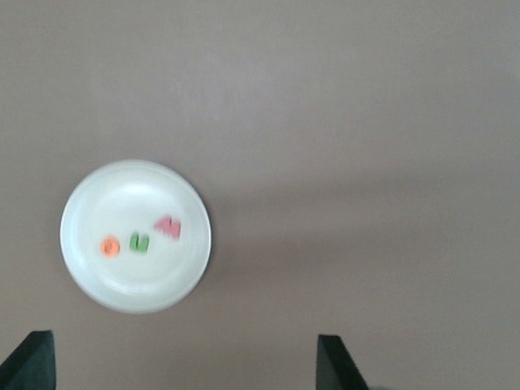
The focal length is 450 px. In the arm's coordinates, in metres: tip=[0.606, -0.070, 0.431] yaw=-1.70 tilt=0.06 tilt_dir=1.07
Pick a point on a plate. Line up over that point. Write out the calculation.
Plate: at (136, 226)
Going straight down, the gripper lands at: (226, 196)
Error right in the picture ≈ -0.121 m
Error up in the picture ≈ -0.039 m
Picture right, in the arm's axes = (cos(yaw), sin(yaw)) = (cos(-1.70), sin(-1.70)) = (-0.129, -0.992)
Picture up, in the arm's axes = (-sin(yaw), cos(yaw)) = (0.992, -0.129)
Move = error right × picture right + error up × picture up = -0.121 × (-0.129, -0.992) + (-0.039) × (0.992, -0.129) = (-0.023, 0.125) m
Target = tip + move = (0.606, -0.070) + (-0.023, 0.125) = (0.583, 0.055) m
Distance to move = √((-0.023)² + 0.125²) = 0.127 m
Lined up to begin with (within 0.02 m)? 0.127 ≥ 0.02, so no
